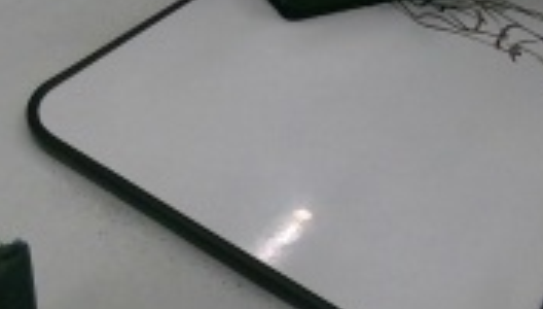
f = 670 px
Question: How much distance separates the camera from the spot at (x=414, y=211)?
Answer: 19.0 cm

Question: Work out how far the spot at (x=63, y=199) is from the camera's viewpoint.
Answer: 18.9 cm

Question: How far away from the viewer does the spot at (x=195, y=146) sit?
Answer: 20.3 cm

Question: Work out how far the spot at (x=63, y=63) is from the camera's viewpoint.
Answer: 23.3 cm

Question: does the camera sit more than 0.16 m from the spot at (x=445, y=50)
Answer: Yes

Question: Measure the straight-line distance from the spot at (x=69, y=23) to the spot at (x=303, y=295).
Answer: 14.1 cm

